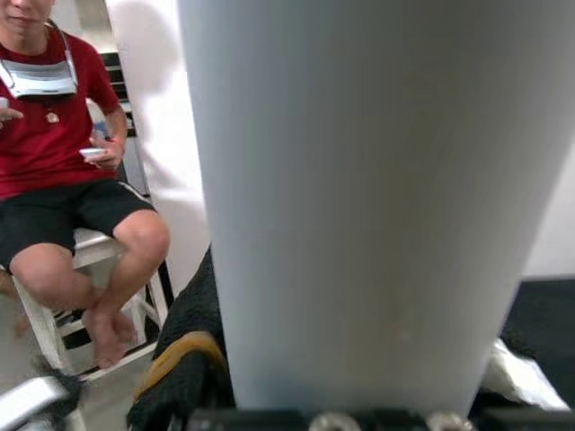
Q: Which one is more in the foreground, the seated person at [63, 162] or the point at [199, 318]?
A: point at [199, 318]
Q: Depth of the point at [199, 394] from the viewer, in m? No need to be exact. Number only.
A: 0.07
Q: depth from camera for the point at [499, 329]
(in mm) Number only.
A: 68
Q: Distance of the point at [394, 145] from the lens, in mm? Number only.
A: 46
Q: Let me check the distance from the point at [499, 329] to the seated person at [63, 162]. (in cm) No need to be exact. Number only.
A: 120
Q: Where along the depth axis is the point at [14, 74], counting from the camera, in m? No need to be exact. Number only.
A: 0.93
